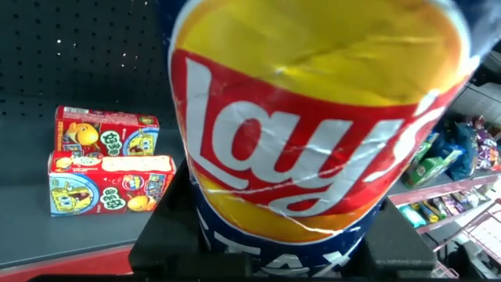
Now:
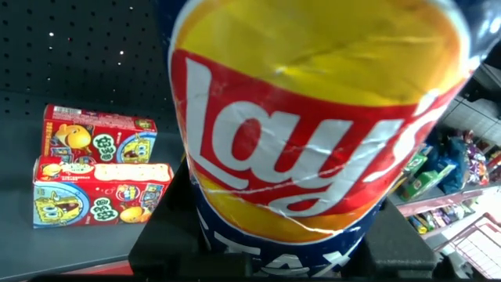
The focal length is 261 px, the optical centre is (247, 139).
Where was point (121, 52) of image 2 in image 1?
[124, 55]
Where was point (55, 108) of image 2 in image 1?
[65, 108]
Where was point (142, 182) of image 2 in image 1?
[145, 172]
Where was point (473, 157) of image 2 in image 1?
[484, 142]
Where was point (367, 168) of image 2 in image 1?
on the gripper
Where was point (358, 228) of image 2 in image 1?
on the gripper
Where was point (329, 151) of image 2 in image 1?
on the gripper
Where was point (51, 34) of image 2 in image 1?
[58, 41]
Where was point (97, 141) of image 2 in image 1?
[104, 137]
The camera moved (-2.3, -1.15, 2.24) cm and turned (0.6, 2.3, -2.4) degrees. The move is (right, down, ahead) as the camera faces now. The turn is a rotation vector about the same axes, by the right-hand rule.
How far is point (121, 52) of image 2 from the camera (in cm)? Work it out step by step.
Same point in image 1: (124, 55)
Lens distortion: small
Without the rotation = (124, 55) rotated by (-0.6, -2.3, 2.4) degrees = (115, 51)
Shift in x = 115 − 121 = -6 px, too small to triangulate
Estimated depth ≈ 43.5 cm
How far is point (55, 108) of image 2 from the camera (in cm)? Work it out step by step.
Same point in image 1: (65, 108)
Lens distortion: small
Without the rotation = (65, 108) rotated by (-0.6, -2.3, 2.4) degrees = (51, 102)
Shift in y = 102 − 108 = -6 px, too small to triangulate
Estimated depth ≈ 35.9 cm
